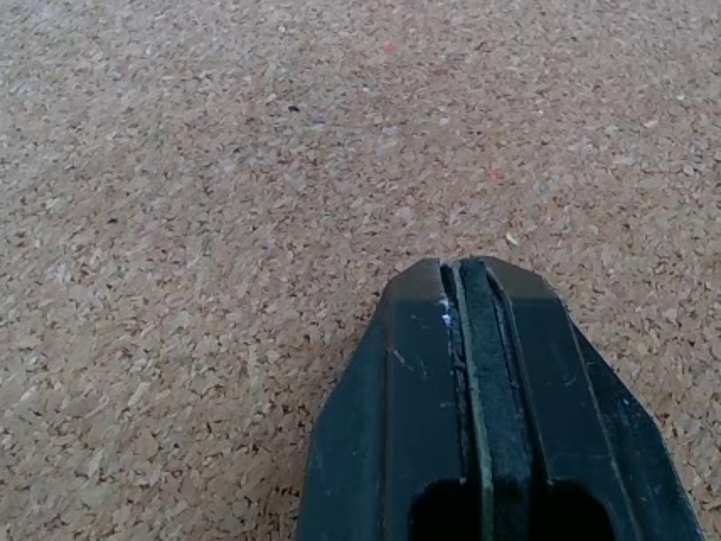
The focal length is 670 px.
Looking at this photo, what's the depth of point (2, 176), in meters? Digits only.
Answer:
0.128
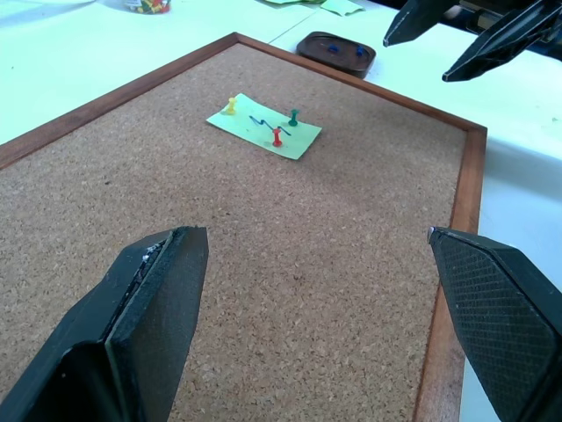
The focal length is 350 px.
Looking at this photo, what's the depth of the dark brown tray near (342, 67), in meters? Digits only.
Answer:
0.389
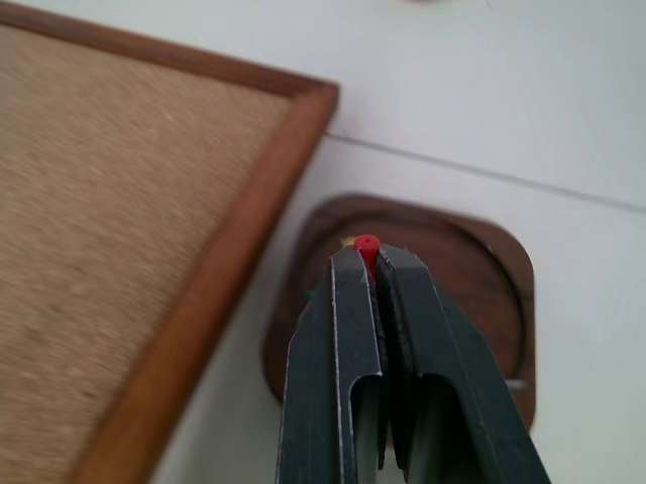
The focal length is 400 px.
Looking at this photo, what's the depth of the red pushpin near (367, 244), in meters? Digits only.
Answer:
0.092
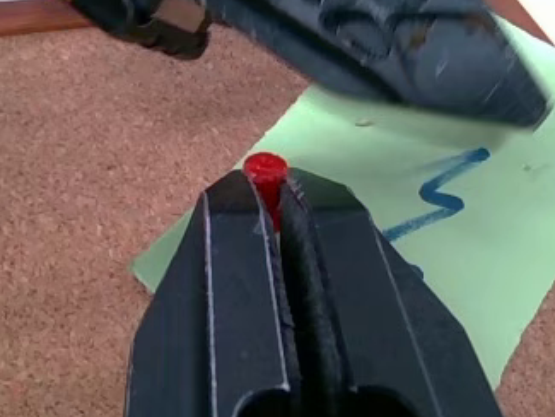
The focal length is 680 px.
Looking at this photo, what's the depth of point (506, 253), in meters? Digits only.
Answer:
0.119
